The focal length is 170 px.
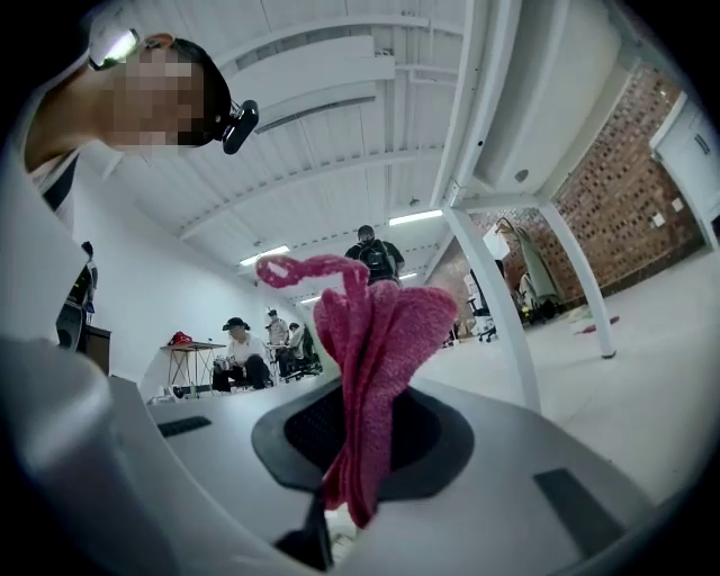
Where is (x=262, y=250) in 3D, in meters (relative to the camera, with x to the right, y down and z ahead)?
(-2.397, -0.868, 3.587)

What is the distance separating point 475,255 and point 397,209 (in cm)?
340.4

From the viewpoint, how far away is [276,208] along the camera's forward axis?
2670mm

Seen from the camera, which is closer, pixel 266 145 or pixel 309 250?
pixel 266 145

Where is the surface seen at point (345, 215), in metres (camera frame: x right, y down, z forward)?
(-0.376, -1.466, 3.286)

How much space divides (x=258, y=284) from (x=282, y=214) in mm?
2912

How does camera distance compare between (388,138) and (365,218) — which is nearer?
(388,138)

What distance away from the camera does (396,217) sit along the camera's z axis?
3025 millimetres

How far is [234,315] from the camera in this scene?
11.248ft

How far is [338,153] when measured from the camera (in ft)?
6.730

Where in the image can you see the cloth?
(371, 372)

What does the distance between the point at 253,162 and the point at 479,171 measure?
2777mm

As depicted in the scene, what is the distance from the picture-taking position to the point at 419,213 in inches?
118.73

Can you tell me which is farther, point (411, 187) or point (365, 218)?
point (365, 218)

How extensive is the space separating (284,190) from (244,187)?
679 mm

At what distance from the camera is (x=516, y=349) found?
312 millimetres

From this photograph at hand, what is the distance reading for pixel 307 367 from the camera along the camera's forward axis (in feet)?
9.503

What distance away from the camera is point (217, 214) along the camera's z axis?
2.175m
